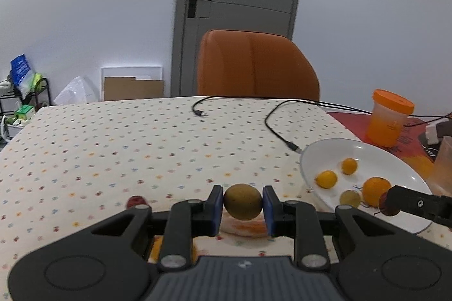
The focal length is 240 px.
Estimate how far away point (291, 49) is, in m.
0.788
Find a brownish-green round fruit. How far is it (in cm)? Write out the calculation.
Position in the image: (242, 202)
Edge pixels: (243, 183), (243, 220)
Apparent size = 220 - 183 = 37 px
Real size: about 2.1 cm
Distance = focal length * real size / apparent size = 240 * 2.1 / 37 = 13.6 cm
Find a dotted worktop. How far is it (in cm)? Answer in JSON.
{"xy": [117, 150], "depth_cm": 32.1}
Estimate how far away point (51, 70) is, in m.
1.280
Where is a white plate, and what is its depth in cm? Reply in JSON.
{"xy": [327, 153], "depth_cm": 34.6}
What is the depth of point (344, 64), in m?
1.198
